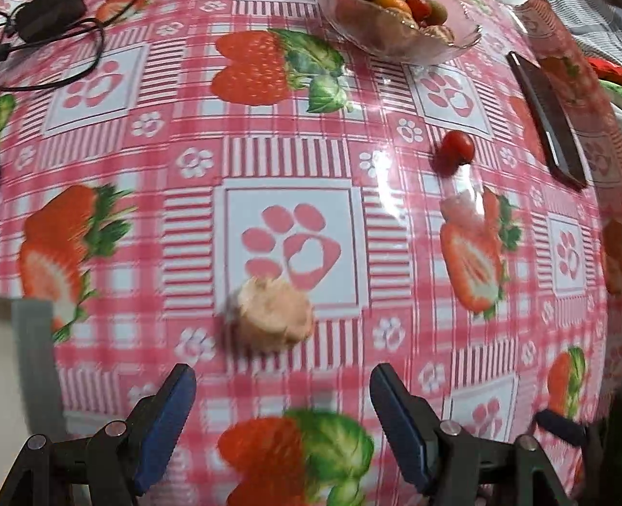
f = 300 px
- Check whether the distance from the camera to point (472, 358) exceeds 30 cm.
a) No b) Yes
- a) No
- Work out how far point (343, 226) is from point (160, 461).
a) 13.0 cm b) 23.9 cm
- a) 13.0 cm
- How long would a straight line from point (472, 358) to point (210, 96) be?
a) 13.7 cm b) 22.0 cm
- b) 22.0 cm
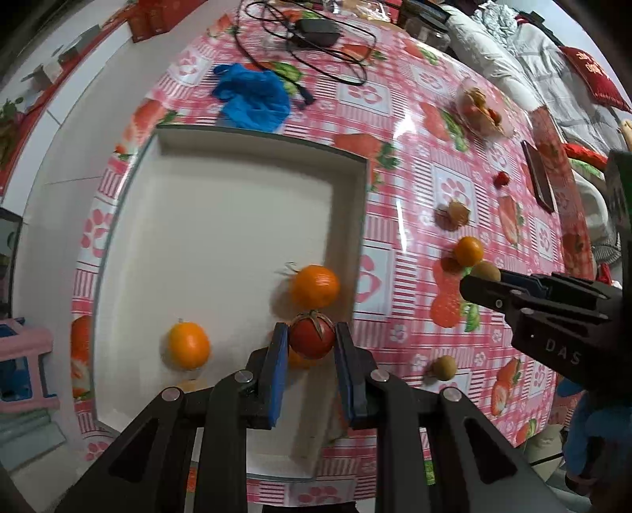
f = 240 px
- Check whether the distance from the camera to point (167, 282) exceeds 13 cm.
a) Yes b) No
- a) Yes
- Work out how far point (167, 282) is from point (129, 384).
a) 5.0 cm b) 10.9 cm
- b) 10.9 cm
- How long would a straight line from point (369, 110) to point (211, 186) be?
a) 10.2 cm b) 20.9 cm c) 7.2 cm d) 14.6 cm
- b) 20.9 cm
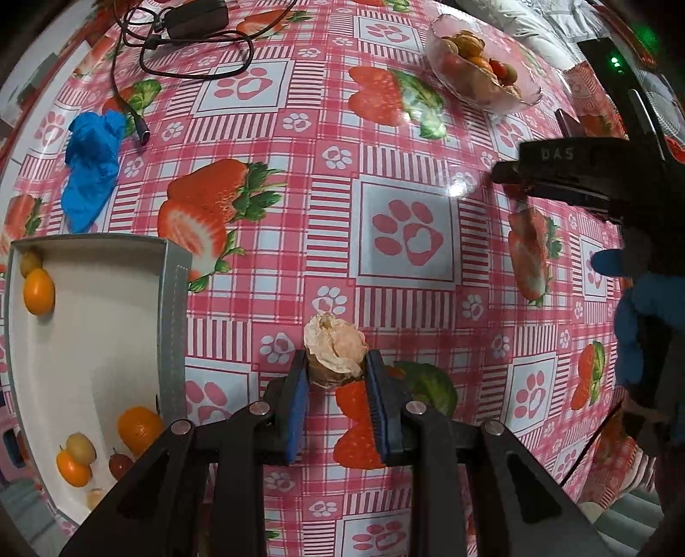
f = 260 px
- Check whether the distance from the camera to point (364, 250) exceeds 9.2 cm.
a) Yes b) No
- a) Yes
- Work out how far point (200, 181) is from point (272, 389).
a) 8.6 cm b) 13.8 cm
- b) 13.8 cm
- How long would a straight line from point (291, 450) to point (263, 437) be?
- 0.9 cm
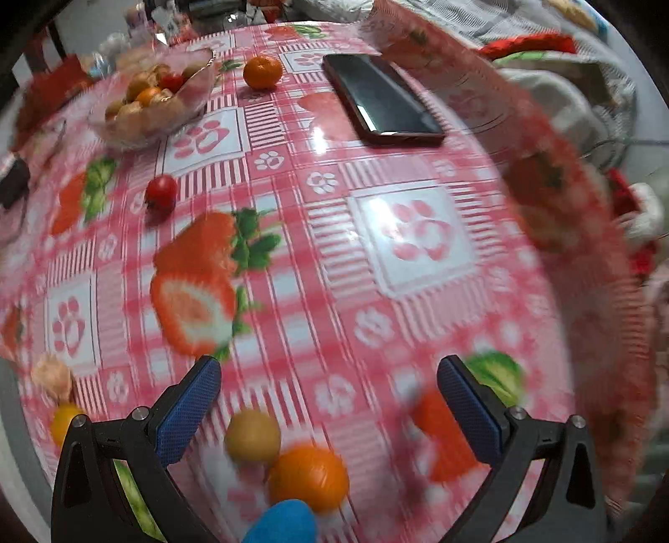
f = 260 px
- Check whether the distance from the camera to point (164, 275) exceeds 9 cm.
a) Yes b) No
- a) Yes
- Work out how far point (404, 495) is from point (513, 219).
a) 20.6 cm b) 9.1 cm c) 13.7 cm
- a) 20.6 cm
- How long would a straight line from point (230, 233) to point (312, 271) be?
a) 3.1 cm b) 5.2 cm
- b) 5.2 cm
